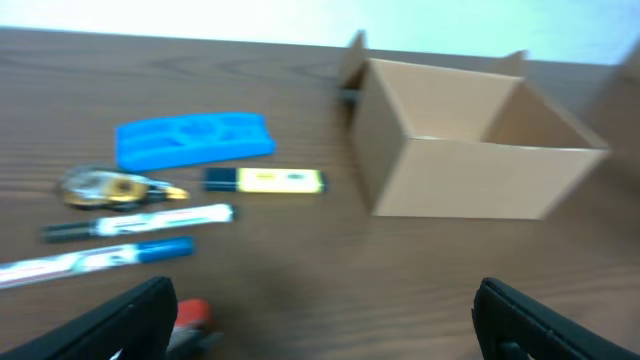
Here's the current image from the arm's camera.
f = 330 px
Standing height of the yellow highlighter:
1.6 cm
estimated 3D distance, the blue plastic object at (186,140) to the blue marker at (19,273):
15.7 cm
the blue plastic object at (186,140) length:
14.3 cm
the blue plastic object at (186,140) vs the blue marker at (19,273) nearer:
the blue marker
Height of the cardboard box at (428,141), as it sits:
9.9 cm
